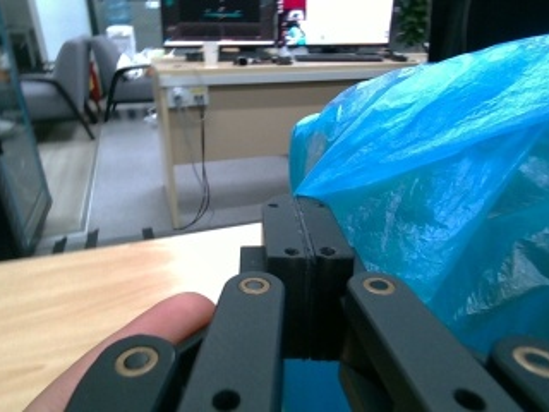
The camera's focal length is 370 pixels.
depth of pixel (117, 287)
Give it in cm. The depth is 44.0 cm.
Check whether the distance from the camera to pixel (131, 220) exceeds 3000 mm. No.
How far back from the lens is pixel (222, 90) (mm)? The depth is 1586 mm.
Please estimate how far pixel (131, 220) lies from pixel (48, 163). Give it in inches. It comes to 43.0 in.
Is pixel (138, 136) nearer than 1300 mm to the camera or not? No.
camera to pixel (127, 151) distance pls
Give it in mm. That's 2763 mm.
